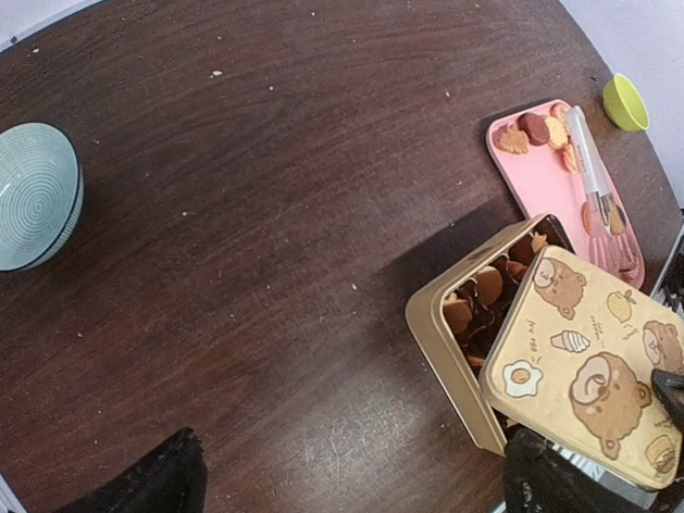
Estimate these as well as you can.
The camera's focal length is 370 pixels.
distance from camera to the pink tray at 547,196 - 39.7 cm
depth of the tin at 445,343 - 26.9 cm
the table at 266,211 distance from lens - 29.7 cm
the spot at pixel 90,275 vs the spot at pixel 447,388 nearer camera - the spot at pixel 90,275
the spot at pixel 597,24 z distance from camera - 56.3 cm
distance from camera to the spot at pixel 208,298 - 27.0 cm
